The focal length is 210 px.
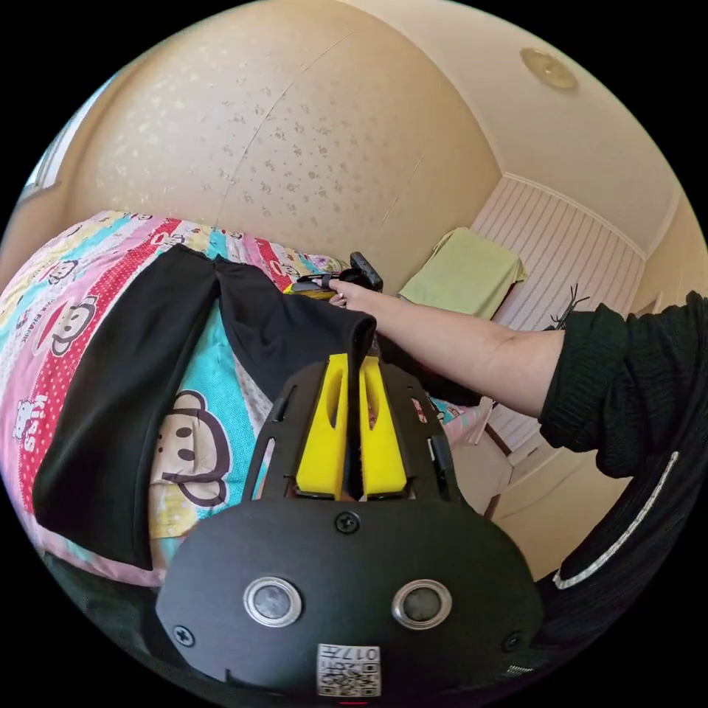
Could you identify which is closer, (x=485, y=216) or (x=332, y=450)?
(x=332, y=450)

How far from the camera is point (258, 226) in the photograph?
1117 mm

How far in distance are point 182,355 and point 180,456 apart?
171 millimetres

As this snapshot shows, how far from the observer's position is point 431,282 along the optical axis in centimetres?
202.4

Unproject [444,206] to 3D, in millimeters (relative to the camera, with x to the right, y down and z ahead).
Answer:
(908, -1595, 1688)

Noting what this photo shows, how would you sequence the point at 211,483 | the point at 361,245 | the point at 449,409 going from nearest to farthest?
1. the point at 211,483
2. the point at 449,409
3. the point at 361,245

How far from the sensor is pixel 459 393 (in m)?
0.68

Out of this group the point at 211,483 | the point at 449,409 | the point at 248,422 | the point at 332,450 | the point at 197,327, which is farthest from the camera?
the point at 449,409

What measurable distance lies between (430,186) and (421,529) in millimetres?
2290

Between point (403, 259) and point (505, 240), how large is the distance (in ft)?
4.21

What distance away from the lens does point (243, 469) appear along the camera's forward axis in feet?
0.71

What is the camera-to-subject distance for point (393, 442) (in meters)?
0.07

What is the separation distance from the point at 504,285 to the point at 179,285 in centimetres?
228.6

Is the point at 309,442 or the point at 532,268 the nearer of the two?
the point at 309,442

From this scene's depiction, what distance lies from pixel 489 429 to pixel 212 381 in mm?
2622

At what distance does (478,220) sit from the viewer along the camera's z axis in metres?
1.96

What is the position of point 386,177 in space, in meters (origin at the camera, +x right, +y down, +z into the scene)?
(0.242, -1.460, 1.260)

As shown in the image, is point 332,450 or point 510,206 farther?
point 510,206

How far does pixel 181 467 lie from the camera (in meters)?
0.17

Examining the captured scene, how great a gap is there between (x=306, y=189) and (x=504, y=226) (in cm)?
221.0

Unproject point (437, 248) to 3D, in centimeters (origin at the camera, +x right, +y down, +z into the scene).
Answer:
(89.8, -124.5, 200.8)

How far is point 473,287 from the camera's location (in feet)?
5.76

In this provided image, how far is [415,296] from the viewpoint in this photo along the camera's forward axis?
83.22 inches
